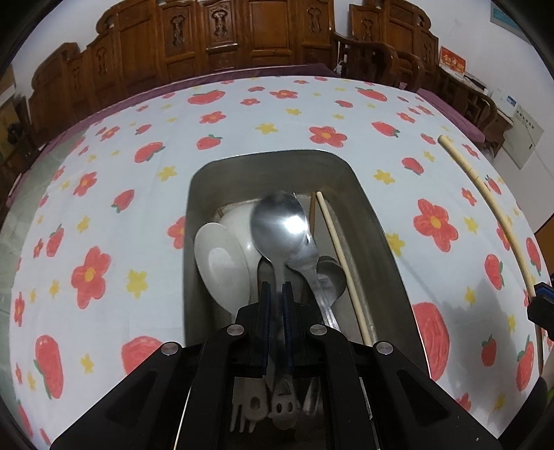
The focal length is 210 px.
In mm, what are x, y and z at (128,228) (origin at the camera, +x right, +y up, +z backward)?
(-157, 7, -187)

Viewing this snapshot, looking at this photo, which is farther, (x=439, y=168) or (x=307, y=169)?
(x=439, y=168)

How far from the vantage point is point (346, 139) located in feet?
0.872

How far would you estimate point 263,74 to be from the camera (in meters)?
0.746

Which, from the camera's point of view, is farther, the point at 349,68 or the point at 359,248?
the point at 349,68

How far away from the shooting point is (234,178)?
0.173 m

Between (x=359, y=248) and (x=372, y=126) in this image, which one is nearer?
(x=359, y=248)

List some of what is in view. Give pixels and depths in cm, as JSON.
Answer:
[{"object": "flowered cloth", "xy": [104, 194], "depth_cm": 21.6}, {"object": "shiny metal spoon", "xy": [280, 225], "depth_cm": 13.7}, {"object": "metal tray", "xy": [359, 225], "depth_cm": 15.2}, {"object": "white spoon", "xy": [222, 267], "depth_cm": 14.0}, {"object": "small white fork", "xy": [246, 412], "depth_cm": 9.6}]

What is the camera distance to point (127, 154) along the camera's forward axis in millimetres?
261

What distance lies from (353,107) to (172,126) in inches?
12.96

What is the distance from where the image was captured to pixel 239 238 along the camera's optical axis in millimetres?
151

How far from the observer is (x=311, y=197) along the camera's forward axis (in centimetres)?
20.0

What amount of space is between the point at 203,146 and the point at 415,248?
0.279 metres

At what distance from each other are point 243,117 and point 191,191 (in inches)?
8.58

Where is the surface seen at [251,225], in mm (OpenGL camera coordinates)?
(-17, 7, -145)

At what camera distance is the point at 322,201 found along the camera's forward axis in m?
0.194

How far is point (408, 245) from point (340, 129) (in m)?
0.199

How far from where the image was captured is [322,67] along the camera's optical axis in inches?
31.74
